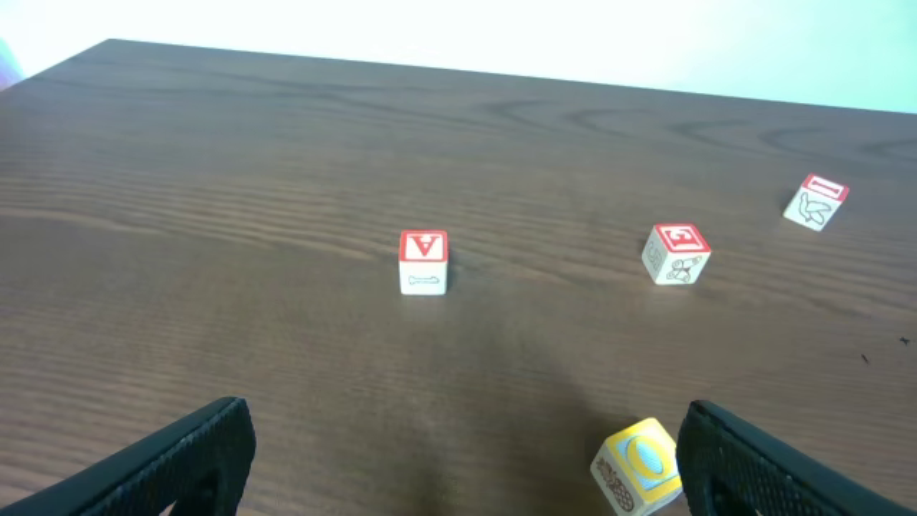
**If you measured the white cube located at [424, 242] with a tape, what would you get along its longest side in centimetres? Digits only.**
4

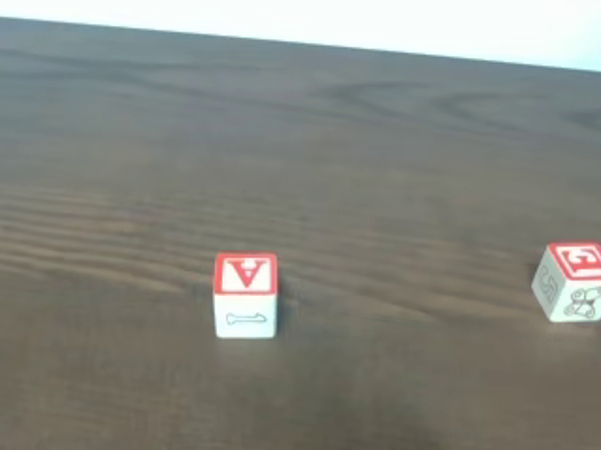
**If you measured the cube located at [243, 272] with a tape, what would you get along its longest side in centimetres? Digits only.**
4

